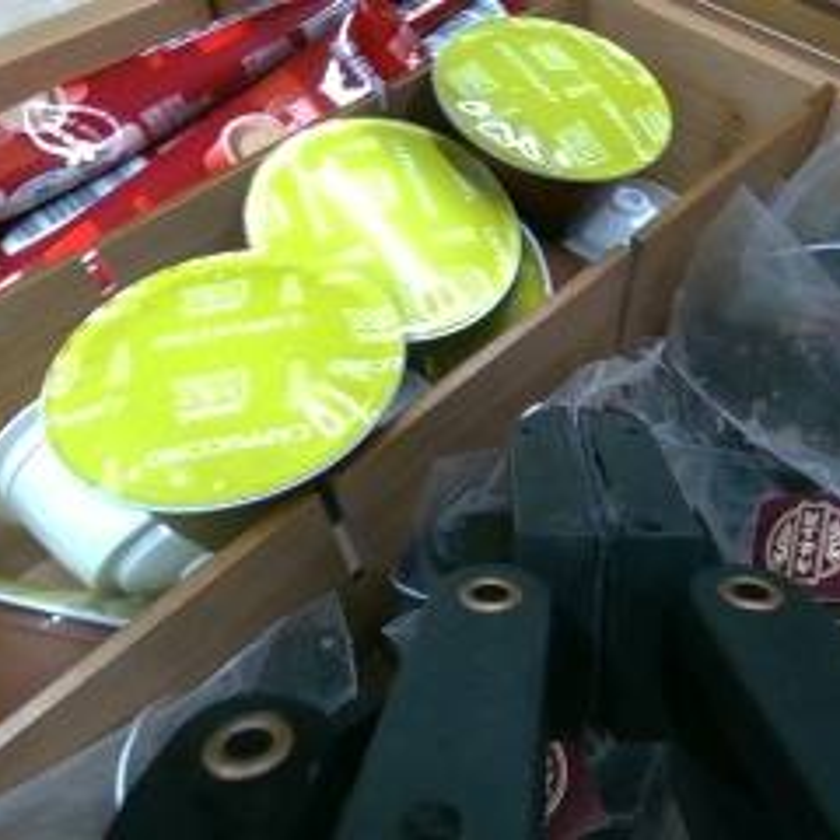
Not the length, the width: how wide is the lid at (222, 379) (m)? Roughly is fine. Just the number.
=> 0.05
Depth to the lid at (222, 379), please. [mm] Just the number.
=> 110
